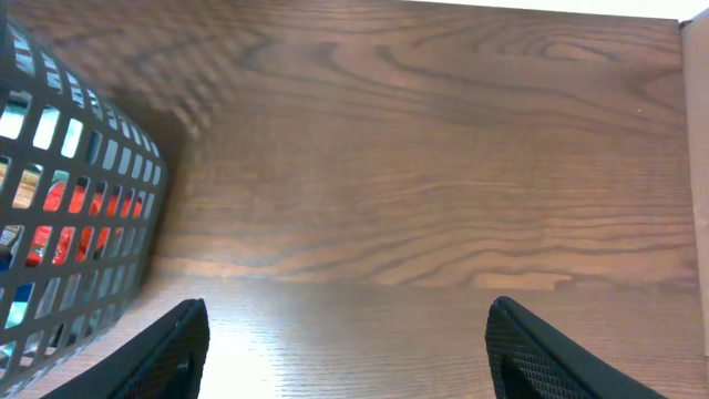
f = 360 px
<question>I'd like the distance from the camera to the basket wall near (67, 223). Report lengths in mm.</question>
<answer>Maybe 254 mm.</answer>
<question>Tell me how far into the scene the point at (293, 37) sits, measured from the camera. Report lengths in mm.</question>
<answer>It's 447 mm away.</answer>
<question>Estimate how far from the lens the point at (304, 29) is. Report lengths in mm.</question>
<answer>It's roughly 449 mm from the lens.</answer>
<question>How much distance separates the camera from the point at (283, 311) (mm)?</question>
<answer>It's 404 mm away.</answer>
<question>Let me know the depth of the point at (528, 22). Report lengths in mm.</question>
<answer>460 mm from the camera.</answer>
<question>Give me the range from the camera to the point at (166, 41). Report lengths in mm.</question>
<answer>440 mm, roughly.</answer>
